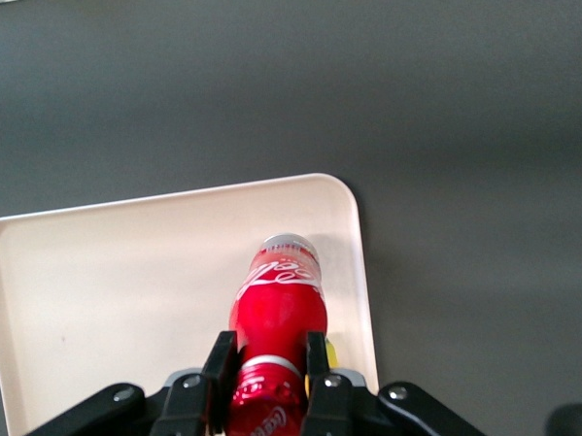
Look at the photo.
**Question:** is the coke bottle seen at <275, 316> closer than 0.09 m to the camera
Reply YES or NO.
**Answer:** NO

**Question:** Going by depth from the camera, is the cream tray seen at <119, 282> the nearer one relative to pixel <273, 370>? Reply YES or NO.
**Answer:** NO

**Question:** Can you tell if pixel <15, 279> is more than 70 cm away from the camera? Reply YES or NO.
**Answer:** NO

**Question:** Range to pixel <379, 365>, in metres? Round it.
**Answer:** About 0.33 m.

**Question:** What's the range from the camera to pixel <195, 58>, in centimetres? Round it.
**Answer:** Looks like 34 cm.

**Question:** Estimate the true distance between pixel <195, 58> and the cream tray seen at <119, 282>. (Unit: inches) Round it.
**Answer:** ~9 in

